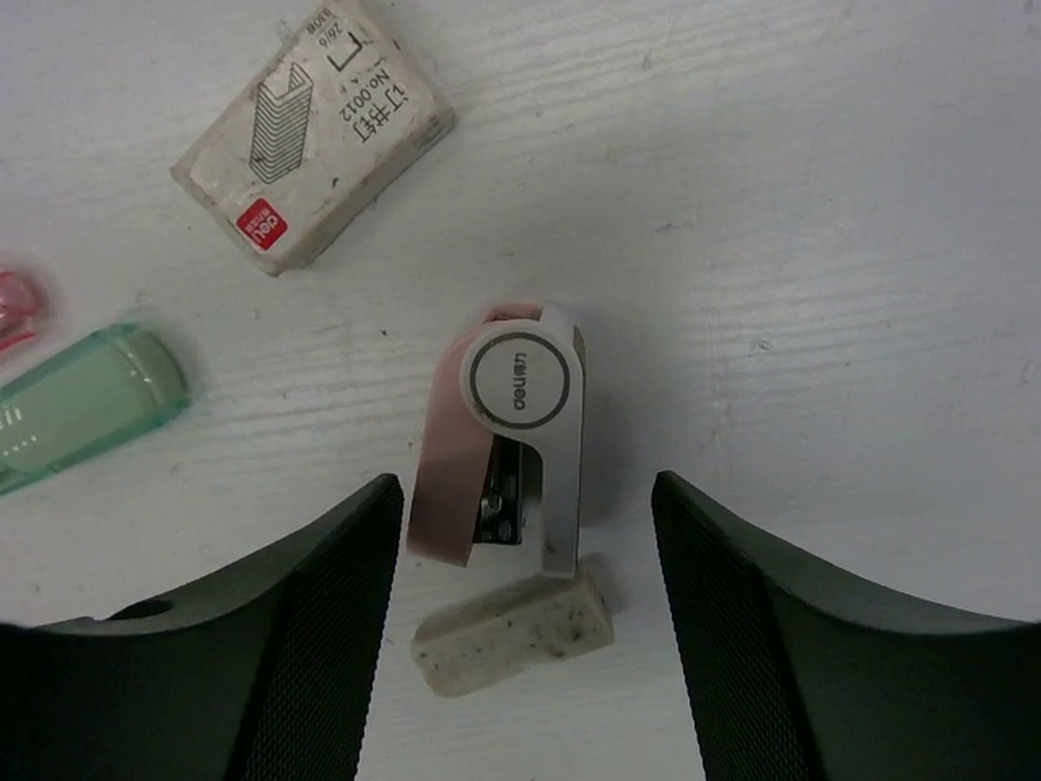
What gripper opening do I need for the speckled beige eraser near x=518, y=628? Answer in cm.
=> 2.2 cm
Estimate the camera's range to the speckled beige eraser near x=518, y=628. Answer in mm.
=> 173 mm
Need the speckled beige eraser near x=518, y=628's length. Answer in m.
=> 0.056 m
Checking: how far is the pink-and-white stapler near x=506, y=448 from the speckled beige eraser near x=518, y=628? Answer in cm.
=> 5.8 cm
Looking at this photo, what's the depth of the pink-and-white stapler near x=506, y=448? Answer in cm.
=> 14.5 cm
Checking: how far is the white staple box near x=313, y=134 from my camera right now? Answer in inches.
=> 5.1 in
